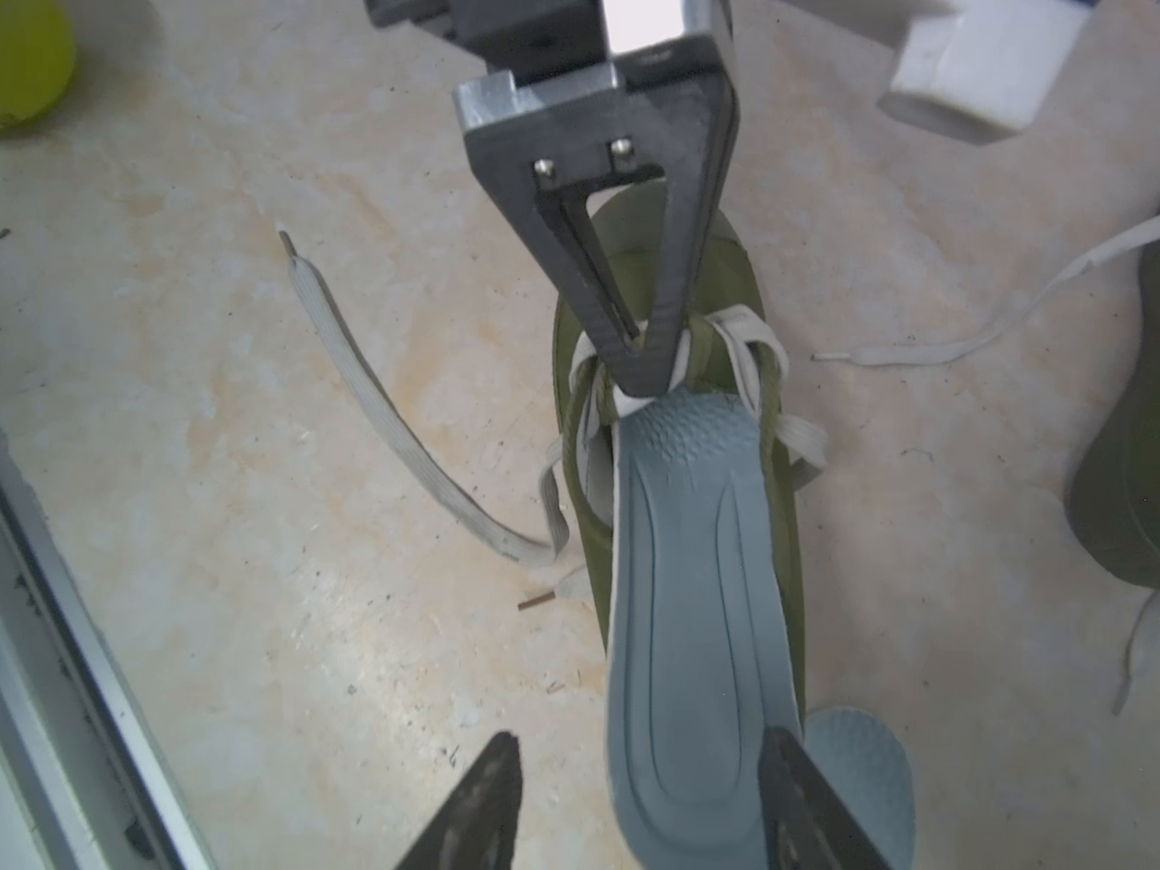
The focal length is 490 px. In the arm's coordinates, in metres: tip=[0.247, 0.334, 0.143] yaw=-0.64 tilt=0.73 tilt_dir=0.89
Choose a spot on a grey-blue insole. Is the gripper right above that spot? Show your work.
Grey-blue insole: at (697, 632)
Going straight down, the gripper lands at: (640, 690)
Offset right in the image ~ 0.019 m
Offset up in the image ~ 0.015 m
Image right, in the arm's axes = (cos(yaw), sin(yaw)) = (cos(-0.64), sin(-0.64)) = (0.802, -0.597)
Image up, in the arm's axes = (-sin(yaw), cos(yaw)) = (0.597, 0.802)
Move = offset right * image right + offset up * image up = 0.019 * (0.802, -0.597) + 0.015 * (0.597, 0.802) = (0.024, 0.001) m
Target = tip + move = (0.247, 0.334) + (0.024, 0.001) = (0.271, 0.335) m
Distance to move = sqrt(0.024**2 + 0.001**2) = 0.024 m
Lined up (within 0.02 m)? 0.024 >= 0.02, so no
